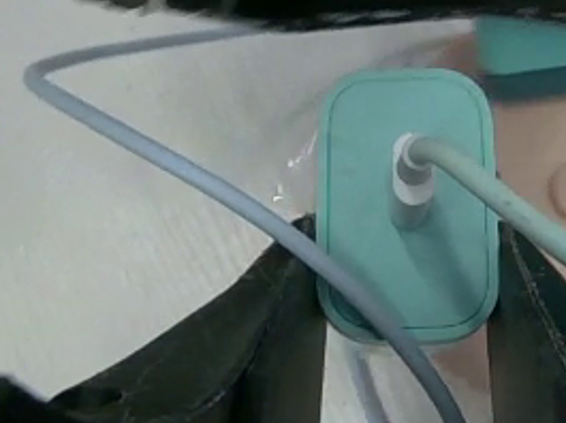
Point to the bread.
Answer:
Not found.
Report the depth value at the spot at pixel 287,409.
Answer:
9.6 cm.
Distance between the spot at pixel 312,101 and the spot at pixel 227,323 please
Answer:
14.7 cm.
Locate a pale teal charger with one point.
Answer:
362,139
